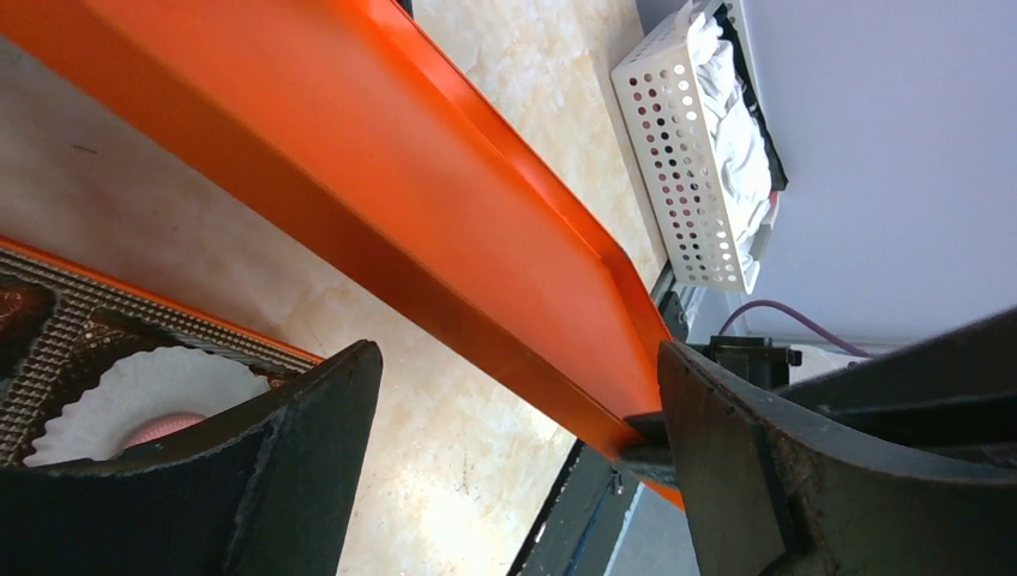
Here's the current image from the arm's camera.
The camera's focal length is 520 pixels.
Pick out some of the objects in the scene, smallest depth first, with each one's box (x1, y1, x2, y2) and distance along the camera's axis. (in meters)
- brown chocolate box tray: [0, 238, 318, 466]; 0.152 m
- white paper doily: [24, 347, 270, 467]; 0.193 m
- white plastic basket: [612, 2, 777, 293]; 0.486 m
- white cloth: [687, 14, 771, 276]; 0.532 m

